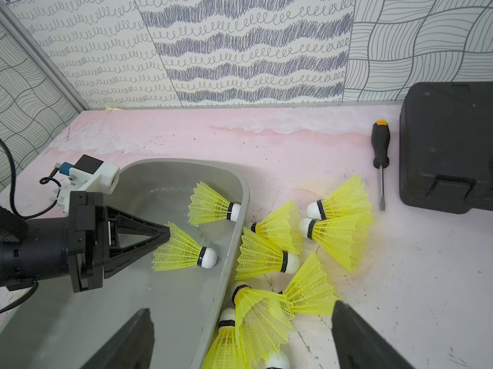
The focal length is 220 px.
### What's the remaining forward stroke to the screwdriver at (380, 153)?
Something like 26.4 cm.

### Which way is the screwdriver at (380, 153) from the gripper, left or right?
Right, that's it.

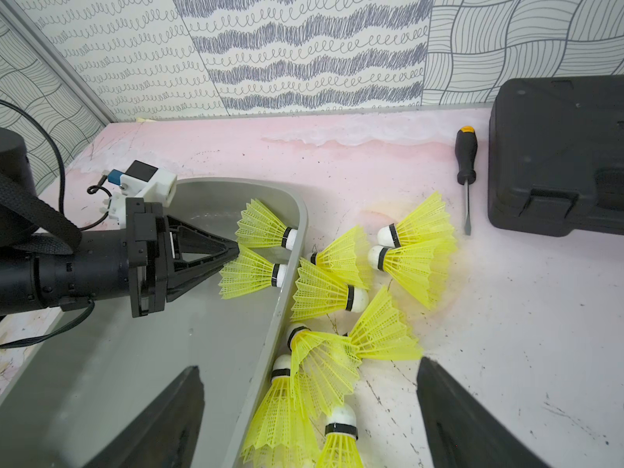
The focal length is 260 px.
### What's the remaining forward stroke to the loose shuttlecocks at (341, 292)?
Something like 15.0 cm.

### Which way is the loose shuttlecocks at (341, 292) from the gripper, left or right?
Right, that's it.

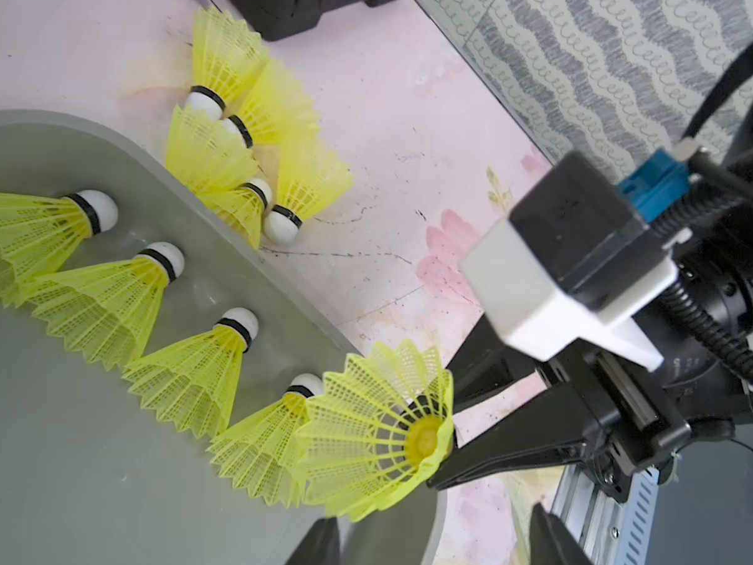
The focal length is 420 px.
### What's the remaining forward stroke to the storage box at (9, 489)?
Something like 9.5 cm.

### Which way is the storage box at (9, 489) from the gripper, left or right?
Left, that's it.

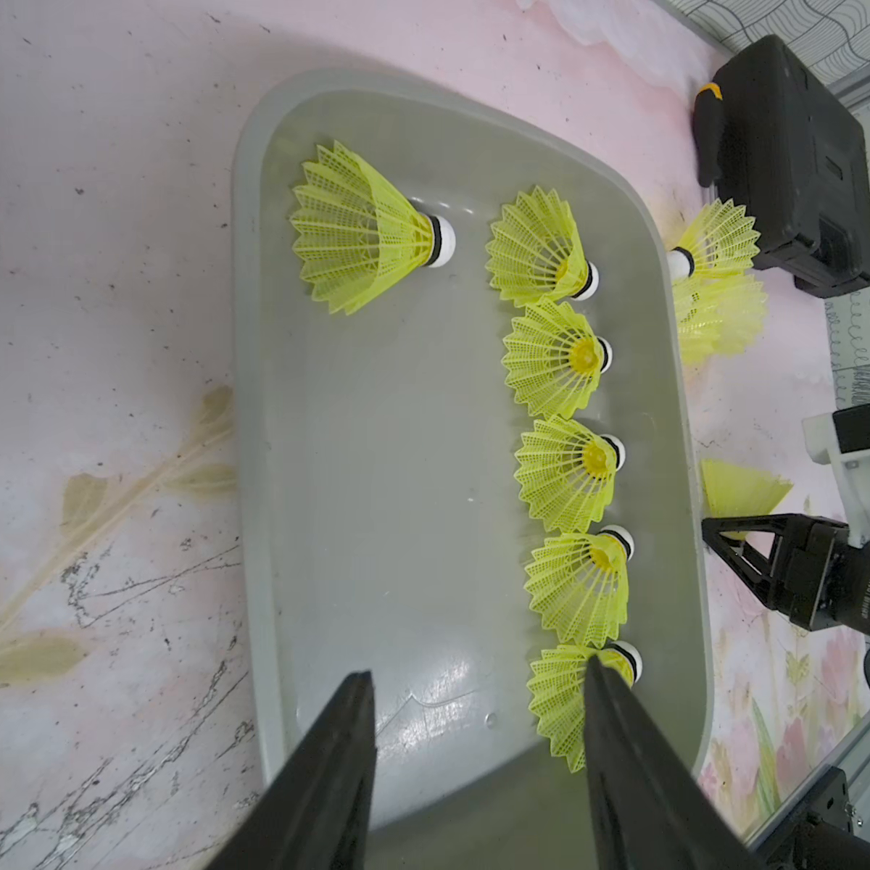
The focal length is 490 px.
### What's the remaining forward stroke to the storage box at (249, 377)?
Something like 8.8 cm.

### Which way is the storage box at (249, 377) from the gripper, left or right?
Left, that's it.

